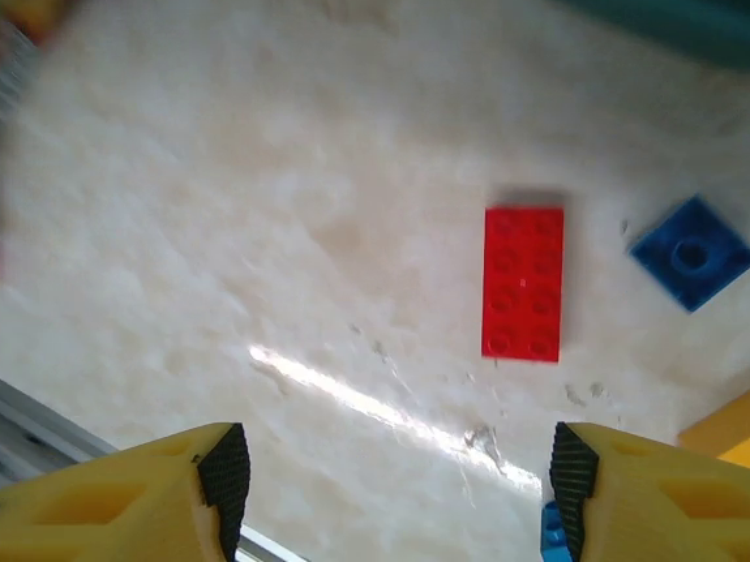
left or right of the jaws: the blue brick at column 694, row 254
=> Right, that's it.
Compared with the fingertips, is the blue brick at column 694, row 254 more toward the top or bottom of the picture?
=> The blue brick at column 694, row 254 is nearer the top of the picture than the fingertips.
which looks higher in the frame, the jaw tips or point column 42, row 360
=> Point column 42, row 360 is higher in the frame.
